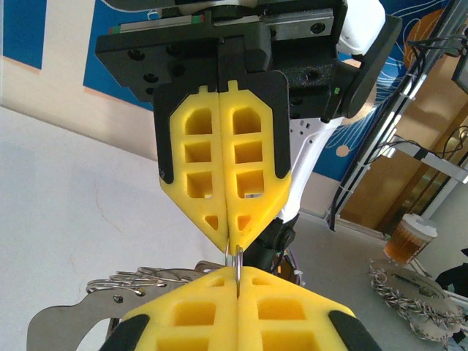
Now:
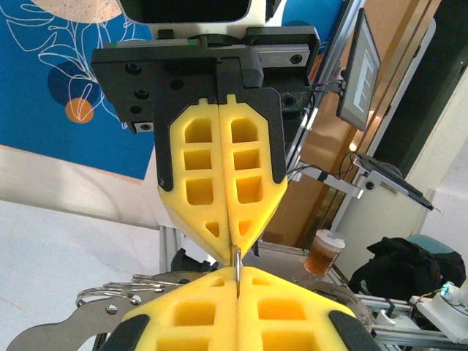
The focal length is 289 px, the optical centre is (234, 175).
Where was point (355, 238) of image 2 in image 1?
[449, 235]
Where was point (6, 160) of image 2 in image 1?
[115, 108]
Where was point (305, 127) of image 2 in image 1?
[407, 96]
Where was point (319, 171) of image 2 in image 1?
[418, 148]
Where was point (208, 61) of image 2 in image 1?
moved
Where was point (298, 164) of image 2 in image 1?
[392, 138]
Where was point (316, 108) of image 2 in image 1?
[424, 74]
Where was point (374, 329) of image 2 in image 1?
[462, 330]
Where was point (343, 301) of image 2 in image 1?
[425, 293]
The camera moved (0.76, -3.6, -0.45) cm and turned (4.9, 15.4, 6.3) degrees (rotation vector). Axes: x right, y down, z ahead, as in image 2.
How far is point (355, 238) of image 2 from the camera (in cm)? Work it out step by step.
In image 1: (449, 235)
Lens distortion: small
Corrected for the turn = (449, 235) rotated by (-4.9, -15.4, -6.3) degrees = (354, 234)
Disparity in y = 234 - 238 = -4 px, too small to triangulate
Depth: about 234.5 cm
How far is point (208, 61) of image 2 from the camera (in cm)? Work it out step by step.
In image 1: it moved, so can't triangulate
Depth: about 12.2 cm
